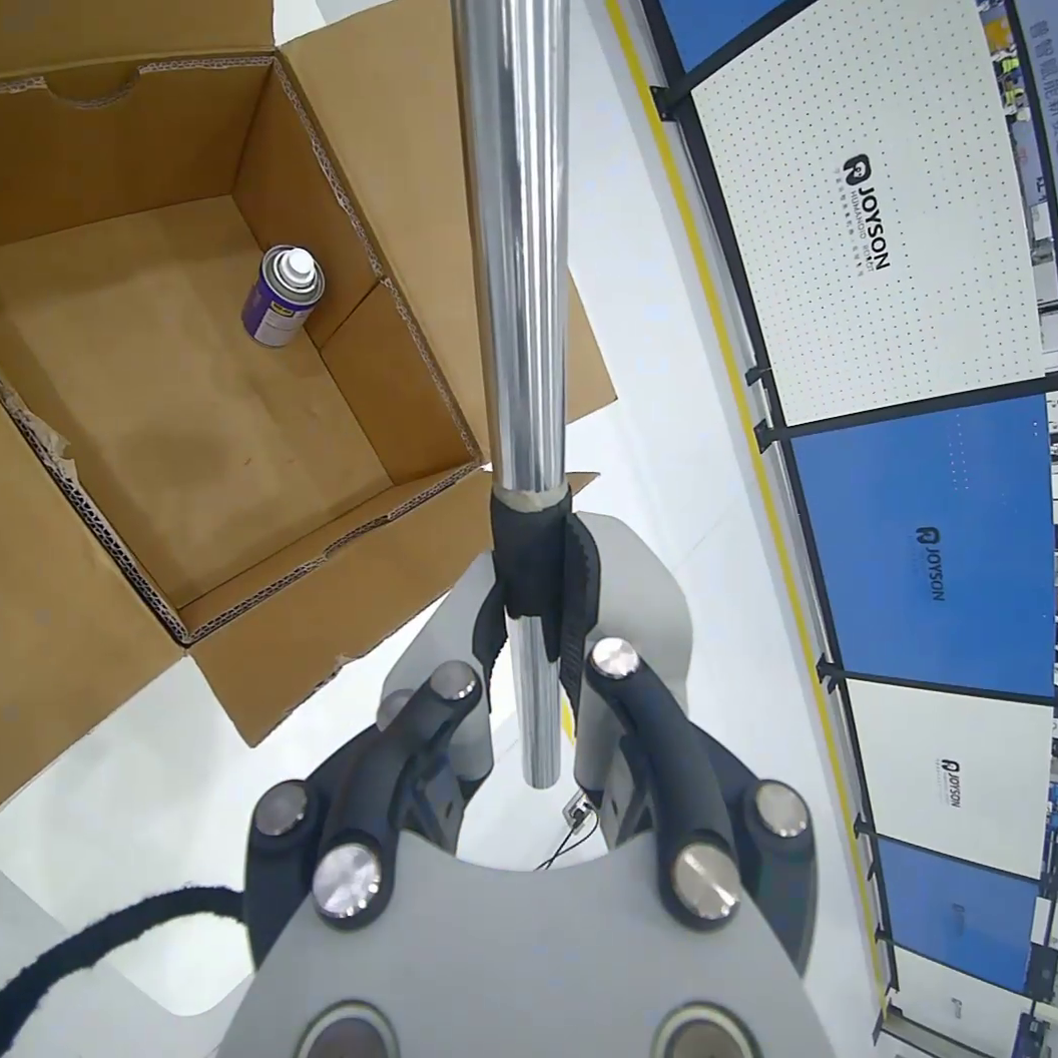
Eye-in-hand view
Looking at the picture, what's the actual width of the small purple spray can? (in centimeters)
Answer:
4.5 cm.
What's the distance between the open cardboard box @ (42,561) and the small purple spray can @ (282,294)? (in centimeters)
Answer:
23.3 cm.
